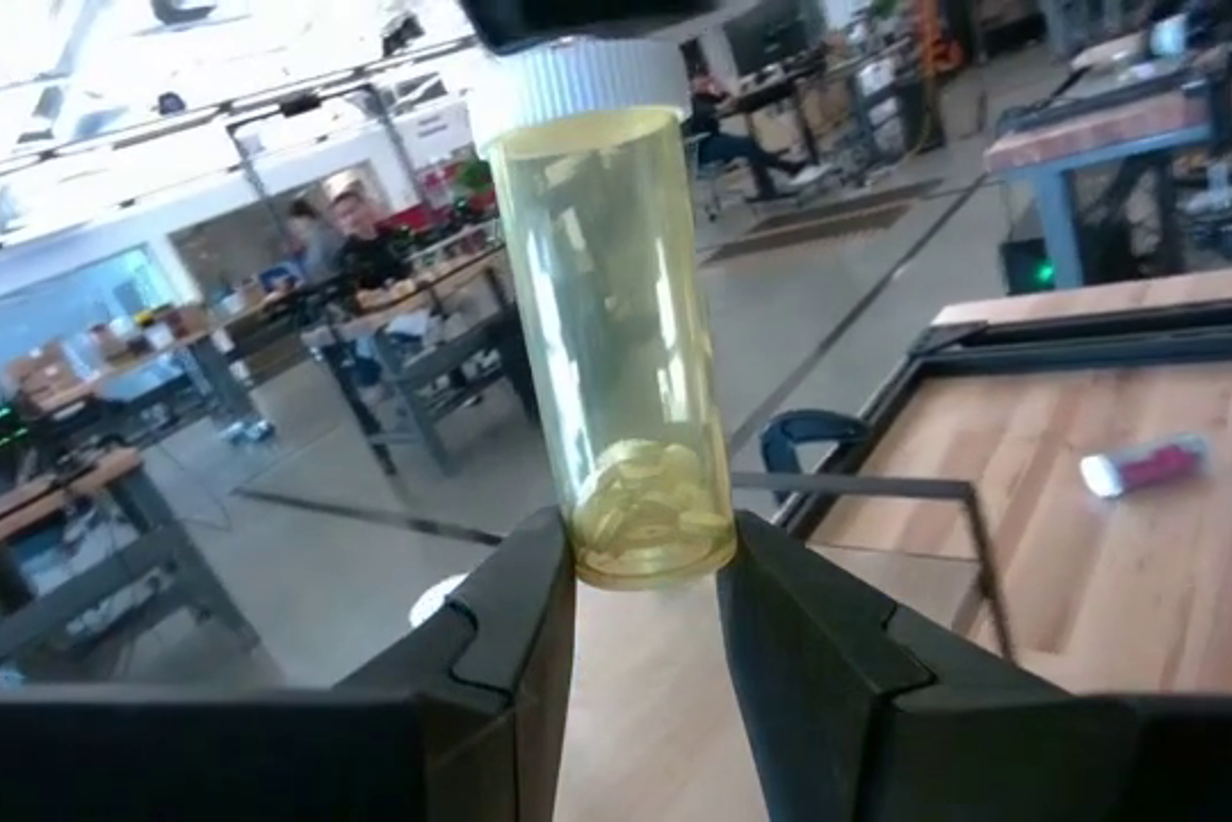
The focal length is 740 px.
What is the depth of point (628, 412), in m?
0.095
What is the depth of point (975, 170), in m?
4.625
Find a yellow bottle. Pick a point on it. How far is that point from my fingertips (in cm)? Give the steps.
Where the fingertips would meet: pixel (659, 546), depth ≈ 11.0 cm
Yellow bottle: pixel (578, 101), depth ≈ 8.9 cm
Ahead = object depth − fingertip depth = 8.9 − 11.0 = -2.1 cm
Right of the fingertips ≈ -1.2 cm
Down from the fingertips ≈ -5.7 cm
Distance = √(ahead² + right² + down²) = √((-2.1)² + (-1.2)² + (-5.7)²) = 6.2 cm
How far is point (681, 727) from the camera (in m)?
0.248
